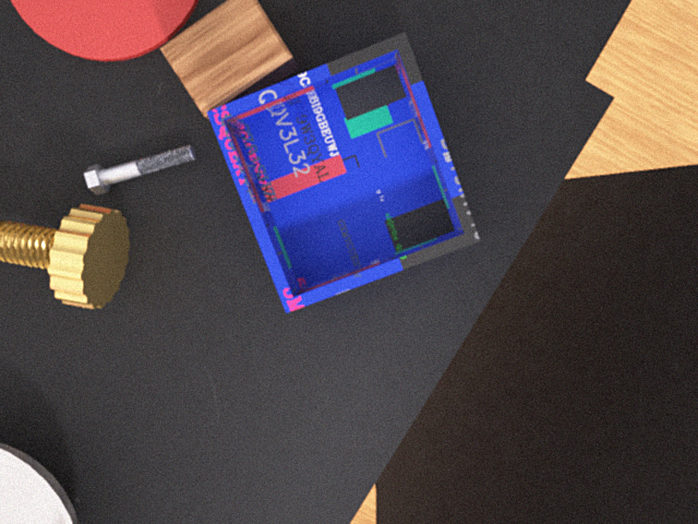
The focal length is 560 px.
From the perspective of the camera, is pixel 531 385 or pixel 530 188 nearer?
pixel 530 188

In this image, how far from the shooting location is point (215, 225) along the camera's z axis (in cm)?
28.7

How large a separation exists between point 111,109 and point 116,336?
11.7 centimetres

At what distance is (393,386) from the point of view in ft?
0.958

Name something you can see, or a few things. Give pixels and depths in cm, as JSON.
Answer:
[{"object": "tray", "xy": [345, 174], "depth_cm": 27.8}, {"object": "block", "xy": [229, 55], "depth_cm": 25.2}, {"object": "bolt", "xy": [74, 253], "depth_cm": 24.2}]

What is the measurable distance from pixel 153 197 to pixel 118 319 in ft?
0.220

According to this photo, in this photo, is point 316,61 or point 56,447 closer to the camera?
point 316,61

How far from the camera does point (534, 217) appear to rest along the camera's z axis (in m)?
0.280

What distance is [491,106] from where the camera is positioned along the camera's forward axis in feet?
0.902

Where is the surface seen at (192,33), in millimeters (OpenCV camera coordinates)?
(-70, -103, 252)

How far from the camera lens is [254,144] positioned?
278 millimetres

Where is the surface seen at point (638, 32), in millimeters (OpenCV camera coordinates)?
(538, -427, 1043)

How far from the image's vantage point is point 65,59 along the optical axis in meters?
0.281

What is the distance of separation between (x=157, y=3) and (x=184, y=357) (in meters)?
0.177

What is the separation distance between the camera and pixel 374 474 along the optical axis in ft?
0.977

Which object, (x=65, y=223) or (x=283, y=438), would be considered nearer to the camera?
(x=65, y=223)

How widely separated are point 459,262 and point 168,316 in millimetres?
153

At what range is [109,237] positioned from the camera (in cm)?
26.4
